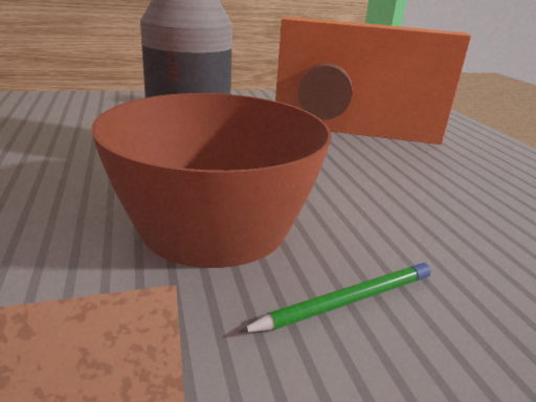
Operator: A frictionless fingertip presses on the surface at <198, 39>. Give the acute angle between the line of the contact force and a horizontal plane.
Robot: 0 deg
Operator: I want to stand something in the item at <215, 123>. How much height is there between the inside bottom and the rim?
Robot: 5.6 centimetres
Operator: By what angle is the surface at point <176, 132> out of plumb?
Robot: 16 deg
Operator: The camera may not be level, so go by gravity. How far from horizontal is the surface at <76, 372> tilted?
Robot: 65 deg
